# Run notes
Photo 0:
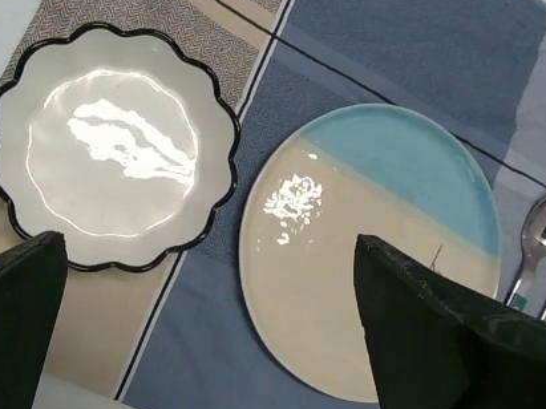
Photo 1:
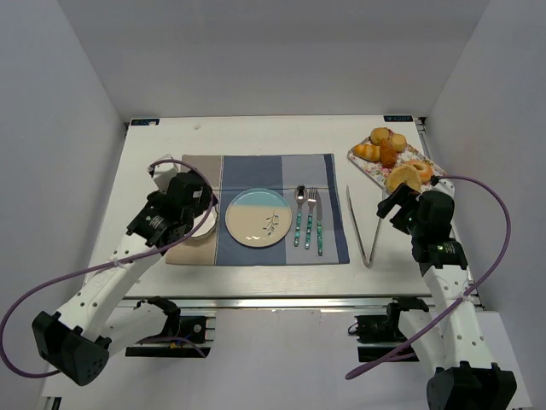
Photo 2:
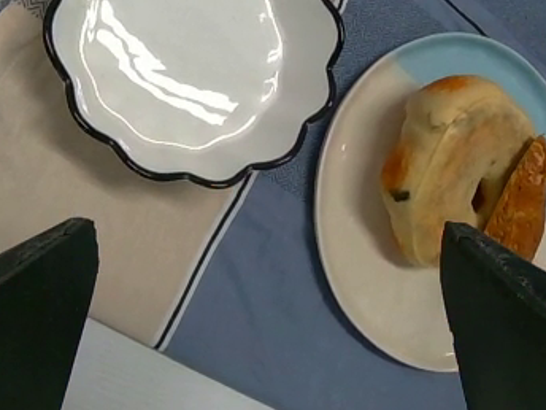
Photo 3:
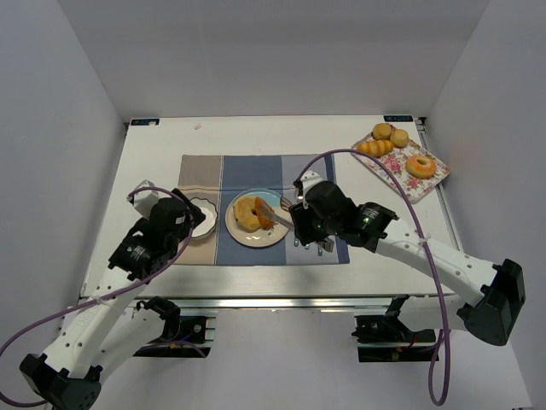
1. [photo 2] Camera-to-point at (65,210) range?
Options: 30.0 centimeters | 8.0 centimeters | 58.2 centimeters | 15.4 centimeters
30.0 centimeters
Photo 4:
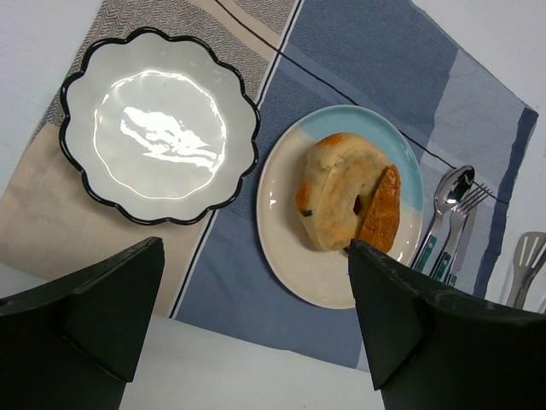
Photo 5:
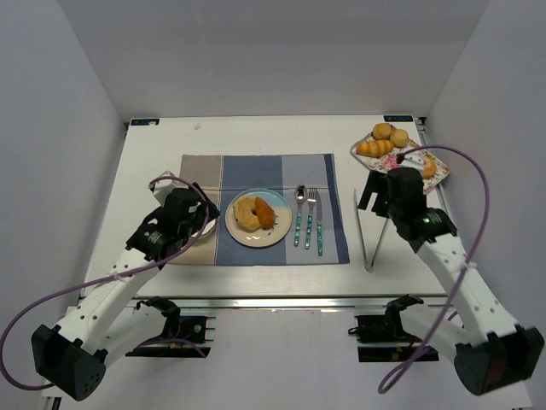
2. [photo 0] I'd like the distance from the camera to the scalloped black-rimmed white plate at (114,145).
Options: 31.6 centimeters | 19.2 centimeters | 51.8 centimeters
31.6 centimeters
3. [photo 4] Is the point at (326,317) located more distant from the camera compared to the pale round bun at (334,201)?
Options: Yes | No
Yes
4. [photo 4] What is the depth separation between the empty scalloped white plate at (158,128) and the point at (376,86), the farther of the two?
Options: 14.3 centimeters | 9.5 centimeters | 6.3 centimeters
9.5 centimeters
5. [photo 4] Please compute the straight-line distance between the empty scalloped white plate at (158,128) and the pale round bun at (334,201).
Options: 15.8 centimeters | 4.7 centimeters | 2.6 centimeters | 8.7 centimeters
15.8 centimeters
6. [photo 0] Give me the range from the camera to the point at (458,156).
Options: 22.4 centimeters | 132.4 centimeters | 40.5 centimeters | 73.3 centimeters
40.5 centimeters
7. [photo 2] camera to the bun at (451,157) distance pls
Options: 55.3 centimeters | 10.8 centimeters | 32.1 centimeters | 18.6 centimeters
32.1 centimeters
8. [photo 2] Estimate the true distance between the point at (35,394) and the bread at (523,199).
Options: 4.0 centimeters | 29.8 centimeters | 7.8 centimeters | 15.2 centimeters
29.8 centimeters
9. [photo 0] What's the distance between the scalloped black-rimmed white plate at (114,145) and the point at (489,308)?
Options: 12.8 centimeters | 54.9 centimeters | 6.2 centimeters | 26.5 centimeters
26.5 centimeters
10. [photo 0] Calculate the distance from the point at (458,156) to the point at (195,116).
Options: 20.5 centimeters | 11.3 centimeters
20.5 centimeters
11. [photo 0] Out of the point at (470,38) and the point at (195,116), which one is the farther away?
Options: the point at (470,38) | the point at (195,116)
the point at (470,38)
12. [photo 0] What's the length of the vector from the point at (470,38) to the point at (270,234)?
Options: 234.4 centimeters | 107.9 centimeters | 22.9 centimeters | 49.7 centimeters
22.9 centimeters
